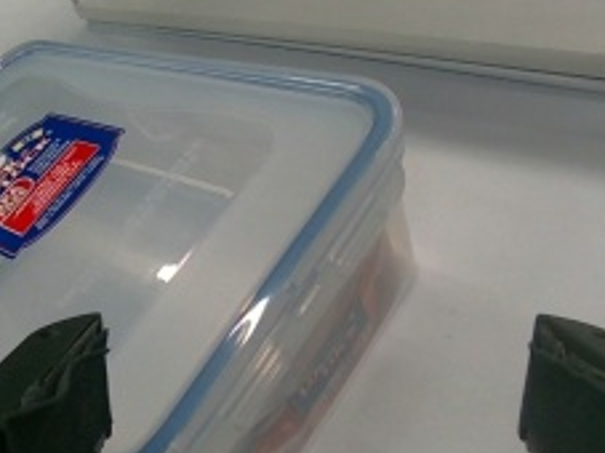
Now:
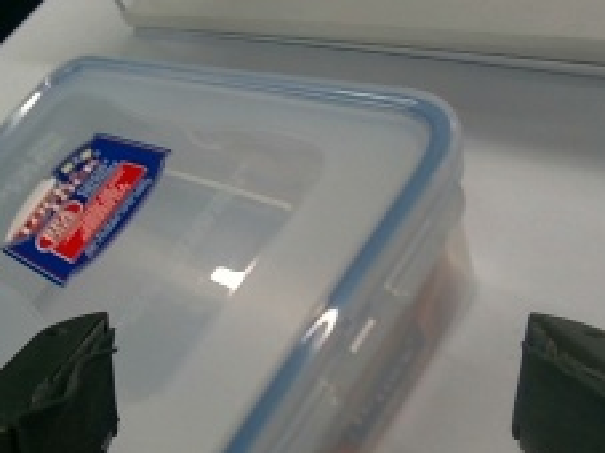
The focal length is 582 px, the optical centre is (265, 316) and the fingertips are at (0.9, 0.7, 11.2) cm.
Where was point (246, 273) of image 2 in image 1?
[192, 250]
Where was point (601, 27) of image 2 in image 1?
[530, 37]
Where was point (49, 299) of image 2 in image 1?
out of view
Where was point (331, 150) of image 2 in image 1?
[281, 131]
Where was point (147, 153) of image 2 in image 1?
[100, 132]
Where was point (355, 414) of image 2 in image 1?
[300, 383]
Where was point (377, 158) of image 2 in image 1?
[323, 139]
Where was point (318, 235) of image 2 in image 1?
[266, 209]
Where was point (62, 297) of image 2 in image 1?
[13, 270]
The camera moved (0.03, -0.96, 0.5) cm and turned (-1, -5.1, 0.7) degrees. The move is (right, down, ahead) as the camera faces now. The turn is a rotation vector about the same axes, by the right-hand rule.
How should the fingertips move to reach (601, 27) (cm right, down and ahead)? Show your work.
Same point in image 1: (530, 37)
Lens distortion: small
With the camera's turn undone = (530, 37) rotated by (1, 5.1, -0.7) degrees = (594, 7)
Disparity in y = 7 - 27 = -20 px
Pixels from centre = 7 - 316 = -309 px
Depth = (focal length * move down - pixels from centre * move ahead) / disparity = (582 * (-0.96) - (-309) * 0.5) / (-20) = (-558.72 - (-154.5)) / (-20) = -404.22 / (-20) = 20.2 cm
Right of the camera: about 11.8 cm
Down from the camera: about -10.1 cm
From the fingertips = (right, down, depth) - fingertips = (11.8, -10.1, 20.2) - (0.9, 0.7, 11.2) = (10.9, -10.8, 9.0) cm
Between the fingers? no
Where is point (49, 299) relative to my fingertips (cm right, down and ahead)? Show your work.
Same point in image 1: out of view, so can't triangulate
Depth: about 16.1 cm
Right of the camera = (x - centre x) * depth / focal length = (49 - 265) * 16.1 / 582 = -6.0 cm
Down from the camera = (y - centre y) * depth / focal length = (299 - 316) * 16.1 / 582 = -0.5 cm
From the fingertips = (right, down, depth) - fingertips = (-6.0, -0.5, 16.1) - (0.9, 0.7, 11.2) = (-6.9, -1.2, 4.9) cm
Between the fingers? no
